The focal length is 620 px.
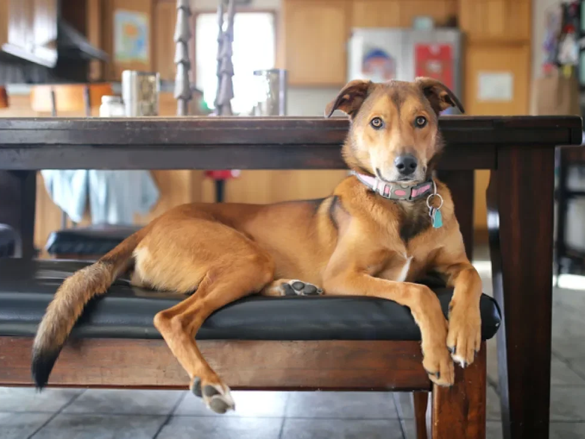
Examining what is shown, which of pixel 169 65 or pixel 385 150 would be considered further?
pixel 169 65

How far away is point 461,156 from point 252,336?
66 centimetres

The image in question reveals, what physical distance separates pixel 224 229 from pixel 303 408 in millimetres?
852

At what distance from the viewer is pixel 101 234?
86.9 inches

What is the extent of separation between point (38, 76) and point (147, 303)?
6658mm

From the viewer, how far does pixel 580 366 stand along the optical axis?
7.99 ft

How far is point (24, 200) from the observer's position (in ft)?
6.84

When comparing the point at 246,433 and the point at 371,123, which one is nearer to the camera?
the point at 371,123

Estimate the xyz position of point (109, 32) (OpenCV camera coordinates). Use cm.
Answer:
(-214, -218, 728)

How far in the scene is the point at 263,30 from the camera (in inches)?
293

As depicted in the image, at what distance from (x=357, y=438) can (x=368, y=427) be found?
0.10m

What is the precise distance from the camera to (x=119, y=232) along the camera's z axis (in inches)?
89.8

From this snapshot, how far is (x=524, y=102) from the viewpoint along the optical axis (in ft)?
22.1

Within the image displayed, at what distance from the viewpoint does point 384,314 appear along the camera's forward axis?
1.21 metres

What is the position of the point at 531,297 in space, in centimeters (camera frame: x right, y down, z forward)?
(56, 18, 142)

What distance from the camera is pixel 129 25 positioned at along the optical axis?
7.17 meters

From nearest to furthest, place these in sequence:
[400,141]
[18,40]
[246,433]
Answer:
1. [400,141]
2. [246,433]
3. [18,40]

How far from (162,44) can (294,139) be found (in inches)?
247

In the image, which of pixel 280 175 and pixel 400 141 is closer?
pixel 400 141

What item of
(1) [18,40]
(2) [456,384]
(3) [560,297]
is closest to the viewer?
(2) [456,384]

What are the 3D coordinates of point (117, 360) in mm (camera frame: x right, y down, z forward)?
(-350, 283, 1248)

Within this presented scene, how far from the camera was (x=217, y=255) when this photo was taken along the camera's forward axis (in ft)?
4.63

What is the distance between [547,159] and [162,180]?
324 cm
